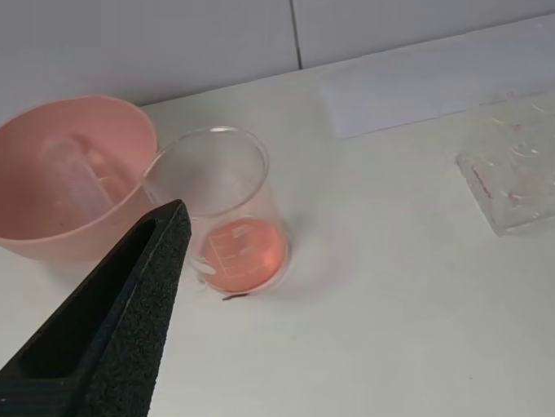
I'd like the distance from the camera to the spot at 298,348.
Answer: The camera is 0.387m from the spot at 298,348.
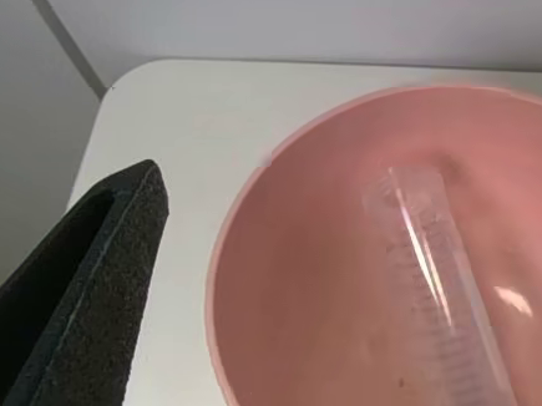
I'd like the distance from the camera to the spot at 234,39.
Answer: The camera is 0.383m from the spot at 234,39.
